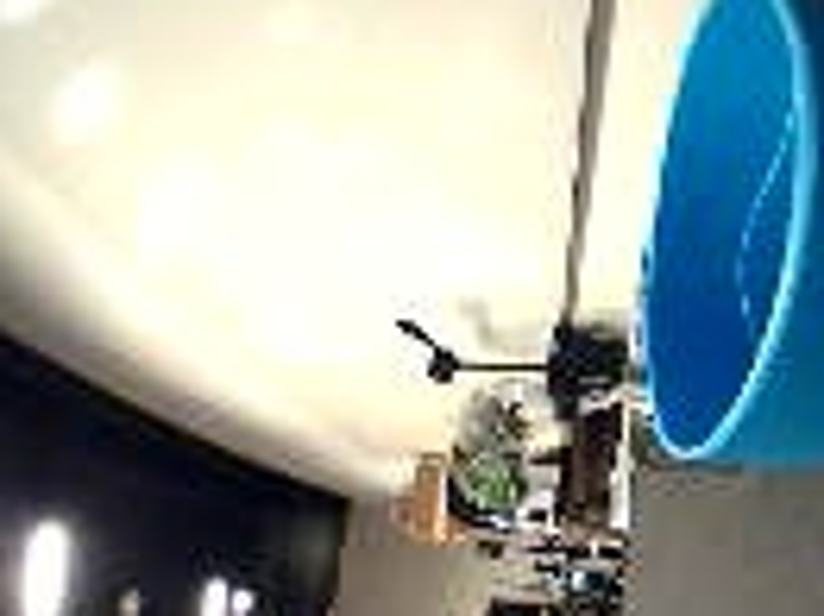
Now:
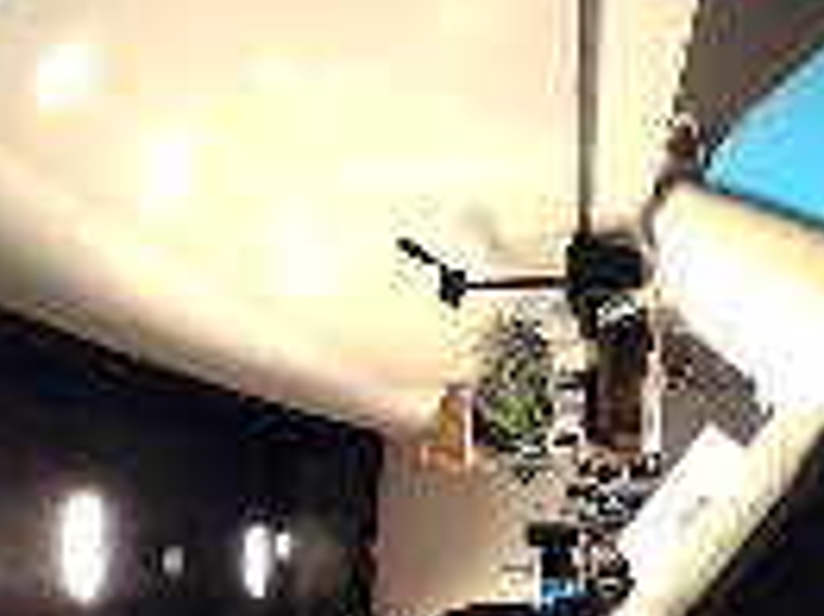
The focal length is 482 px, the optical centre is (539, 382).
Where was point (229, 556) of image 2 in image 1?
[186, 605]
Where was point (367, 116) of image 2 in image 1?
[384, 206]
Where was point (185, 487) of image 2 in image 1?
[150, 530]
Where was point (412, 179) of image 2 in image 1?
[406, 261]
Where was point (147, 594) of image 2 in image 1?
out of view
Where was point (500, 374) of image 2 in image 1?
[478, 448]
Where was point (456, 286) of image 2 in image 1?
[444, 366]
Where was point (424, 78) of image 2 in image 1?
[439, 180]
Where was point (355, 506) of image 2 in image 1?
[317, 568]
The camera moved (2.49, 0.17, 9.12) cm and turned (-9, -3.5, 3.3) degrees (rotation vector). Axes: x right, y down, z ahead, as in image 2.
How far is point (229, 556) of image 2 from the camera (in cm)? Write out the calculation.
Match in image 1: (186, 605)
Lens distortion: too large to triangulate
Depth ≈ 386.8 cm
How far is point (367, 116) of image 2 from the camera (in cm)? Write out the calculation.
Match in image 1: (384, 206)
Lens distortion: too large to triangulate
Depth ≈ 75.0 cm
